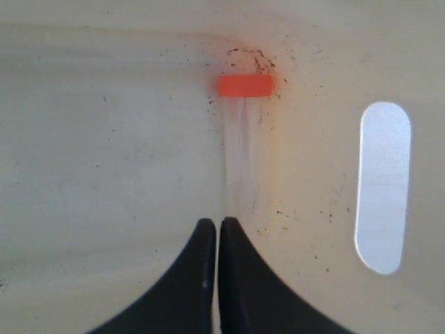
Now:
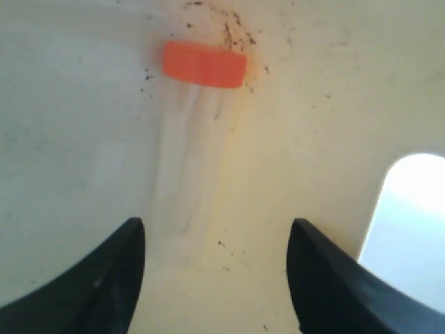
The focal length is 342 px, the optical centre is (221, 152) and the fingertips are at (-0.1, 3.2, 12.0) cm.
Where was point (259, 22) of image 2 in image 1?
[273, 52]
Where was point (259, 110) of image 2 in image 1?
[286, 108]
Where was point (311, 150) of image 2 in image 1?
[320, 123]
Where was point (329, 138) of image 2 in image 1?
[328, 112]
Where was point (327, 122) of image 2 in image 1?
[325, 102]
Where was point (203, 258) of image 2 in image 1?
[268, 227]
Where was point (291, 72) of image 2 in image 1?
[298, 77]
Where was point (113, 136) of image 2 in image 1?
[193, 143]
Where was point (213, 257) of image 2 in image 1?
[275, 223]
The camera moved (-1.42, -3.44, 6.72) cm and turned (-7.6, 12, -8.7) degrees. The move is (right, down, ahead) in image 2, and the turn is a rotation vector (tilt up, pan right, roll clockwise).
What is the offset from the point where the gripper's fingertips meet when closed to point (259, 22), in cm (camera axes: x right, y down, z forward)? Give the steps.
Same point in image 1: (273, 52)
Lens distortion: small
With the camera's turn undone = (273, 52) rotated by (7.6, -12, 8.7) degrees = (220, 6)
Shift in x = 220 - 259 = -39 px
Pixels from centre = 220 - 221 = -1 px
Depth = (focal length × move right - pixels from centre × move ahead) / shift = (342 × (-1.42) - (-1) × 6.72) / (-39) = (-485.64 - (-6.72)) / (-39) = -478.92 / (-39) = 12.3 cm
Right of the camera = (x - centre x) × depth / focal length = (259 - 221) × 12.3 / 342 = 1.4 cm
Down from the camera = (y - centre y) × depth / focal length = (22 - 152) × 12.3 / 342 = -4.7 cm
From the fingertips = (right, down, depth) - fingertips = (1.4, -4.7, 12.3) - (-0.1, 3.2, 12.0) = (1.5, -7.9, 0.3) cm
Is that point where the fingertips would close? no
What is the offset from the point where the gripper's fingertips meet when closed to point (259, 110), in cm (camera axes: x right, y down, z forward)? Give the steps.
Same point in image 1: (286, 108)
Lens distortion: small
With the camera's turn undone = (286, 108) rotated by (7.6, -12, 8.7) degrees = (224, 67)
Shift in y = 67 - 110 = -43 px
Pixels from centre = 67 - 152 = -85 px
Depth = (focal length × move down - pixels from centre × move ahead) / shift = (342 × (-3.44) - (-85) × 6.72) / (-43) = (-1176.48 - (-571.2)) / (-43) = -605.28 / (-43) = 14.1 cm
Right of the camera = (x - centre x) × depth / focal length = (259 - 221) × 14.1 / 342 = 1.6 cm
Down from the camera = (y - centre y) × depth / focal length = (110 - 152) × 14.1 / 342 = -1.7 cm
From the fingertips = (right, down, depth) - fingertips = (1.6, -1.7, 14.1) - (-0.1, 3.2, 12.0) = (1.7, -4.9, 2.1) cm
Is that point where the fingertips would close? no
